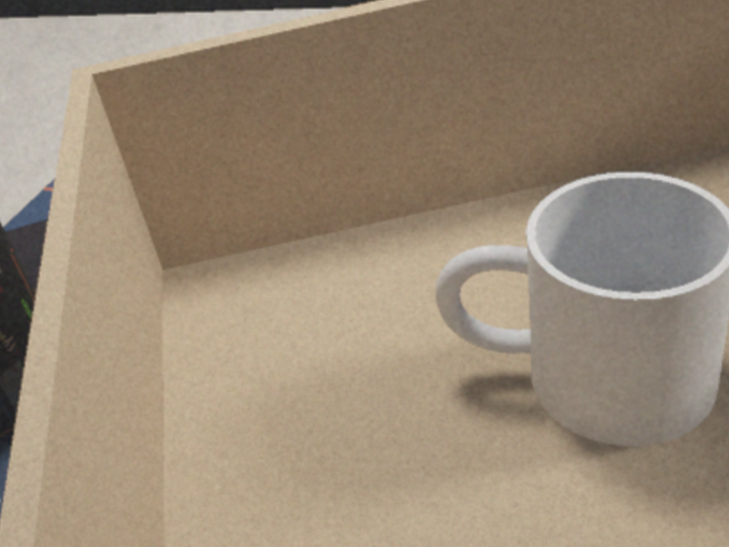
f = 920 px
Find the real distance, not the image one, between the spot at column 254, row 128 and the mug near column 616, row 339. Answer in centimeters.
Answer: 20.3 cm
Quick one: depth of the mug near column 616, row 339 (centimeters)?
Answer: 32.5 cm
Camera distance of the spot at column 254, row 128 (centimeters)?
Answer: 44.0 cm
